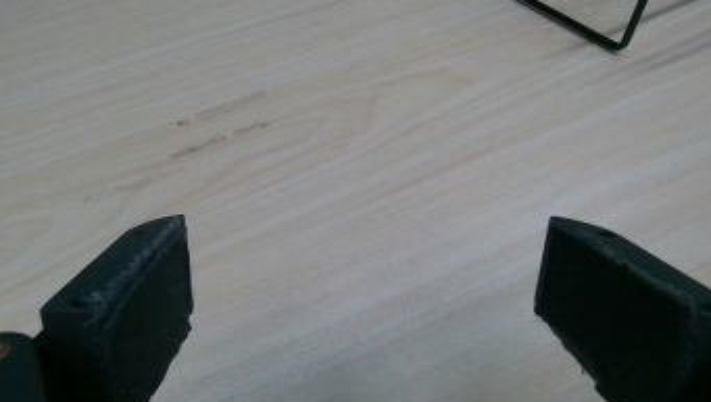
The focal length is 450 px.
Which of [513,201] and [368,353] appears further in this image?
[513,201]

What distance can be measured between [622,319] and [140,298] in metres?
0.083

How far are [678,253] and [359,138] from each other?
0.141 meters

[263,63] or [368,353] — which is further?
[263,63]

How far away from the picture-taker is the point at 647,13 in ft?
0.938

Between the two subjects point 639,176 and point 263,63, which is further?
point 263,63

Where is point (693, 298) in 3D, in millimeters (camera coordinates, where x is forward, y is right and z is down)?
(69, 50, 15)

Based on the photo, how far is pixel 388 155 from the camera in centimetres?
22.3

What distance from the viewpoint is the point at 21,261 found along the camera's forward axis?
195mm

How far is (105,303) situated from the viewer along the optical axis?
0.066m

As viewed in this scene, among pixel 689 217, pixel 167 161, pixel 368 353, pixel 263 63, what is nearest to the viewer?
pixel 368 353

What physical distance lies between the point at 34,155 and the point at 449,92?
0.761 ft

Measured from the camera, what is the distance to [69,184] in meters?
0.225

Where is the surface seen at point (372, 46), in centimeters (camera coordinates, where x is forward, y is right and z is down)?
(28.3, 1.0, -9.5)

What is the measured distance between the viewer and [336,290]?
177 millimetres

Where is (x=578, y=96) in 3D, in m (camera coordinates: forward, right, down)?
(0.240, 0.114, -0.053)

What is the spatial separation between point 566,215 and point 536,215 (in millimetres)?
12

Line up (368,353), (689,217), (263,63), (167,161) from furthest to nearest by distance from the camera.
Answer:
(263,63) → (167,161) → (689,217) → (368,353)

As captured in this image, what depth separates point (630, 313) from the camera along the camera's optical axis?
3.06 inches

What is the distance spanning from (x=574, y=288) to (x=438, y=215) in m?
0.108

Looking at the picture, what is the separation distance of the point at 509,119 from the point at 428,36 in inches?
3.43

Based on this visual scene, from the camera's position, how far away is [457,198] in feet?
0.663

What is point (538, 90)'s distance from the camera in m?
0.246
